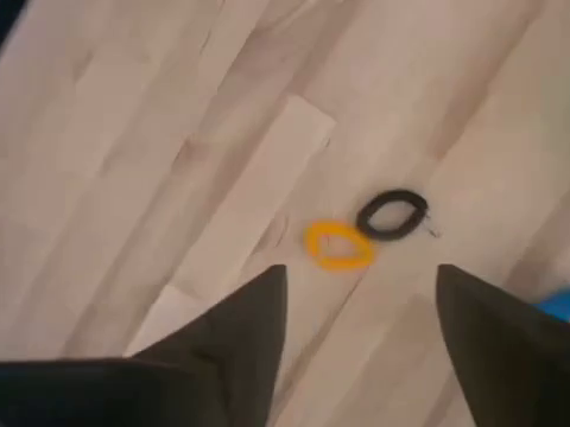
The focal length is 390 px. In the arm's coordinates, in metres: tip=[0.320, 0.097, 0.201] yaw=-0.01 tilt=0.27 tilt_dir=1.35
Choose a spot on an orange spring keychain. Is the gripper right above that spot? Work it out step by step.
Orange spring keychain: at (337, 244)
Spot straight below the gripper: (326, 212)
Error right in the image ~ 0.010 m
Error up in the image ~ -0.028 m
Image right, in the arm's axes = (cos(yaw), sin(yaw)) = (cos(-0.01), sin(-0.01)) = (1.000, -0.010)
Image up, in the arm's axes = (-sin(yaw), cos(yaw)) = (0.010, 1.000)
Move = error right * image right + error up * image up = 0.010 * (1.000, -0.010) + (-0.028) * (0.010, 1.000) = (0.010, -0.028) m
Goal = tip + move = (0.320, 0.097) + (0.010, -0.028) = (0.330, 0.069) m
Distance to move = sqrt(0.010**2 + (-0.028)**2) = 0.030 m
Lined up (within 0.02 m)? 0.030 >= 0.02, so no
